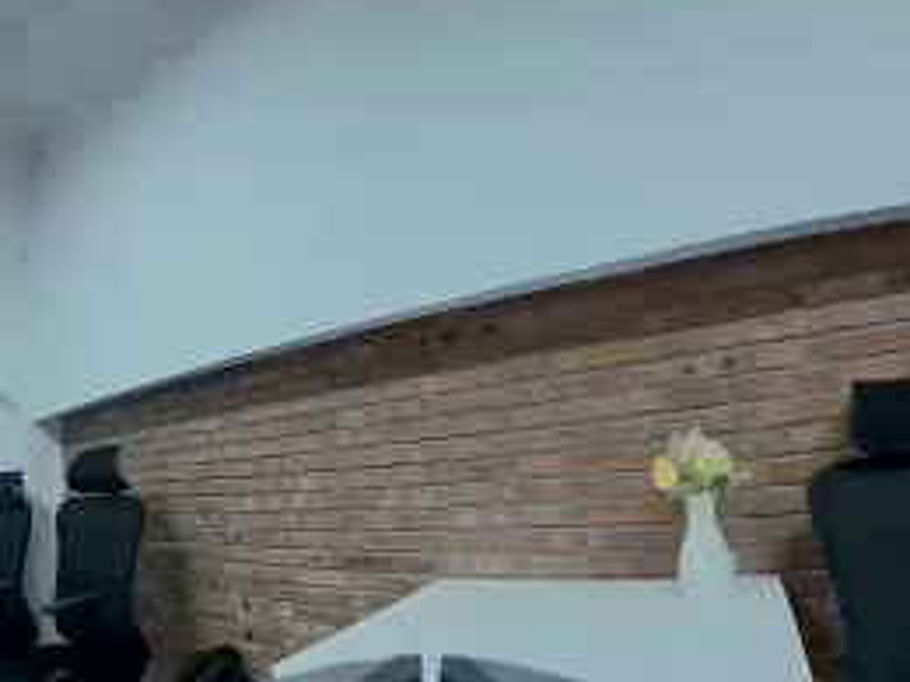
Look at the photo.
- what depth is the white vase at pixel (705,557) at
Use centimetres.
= 89.6
